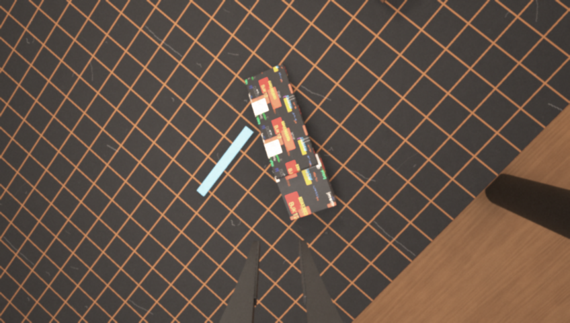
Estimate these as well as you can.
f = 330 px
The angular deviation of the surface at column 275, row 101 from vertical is 75°.
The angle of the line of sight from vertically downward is 11°.
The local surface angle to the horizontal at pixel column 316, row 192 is 0°.
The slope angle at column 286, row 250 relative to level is 0°.
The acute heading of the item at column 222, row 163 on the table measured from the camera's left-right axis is 51°.
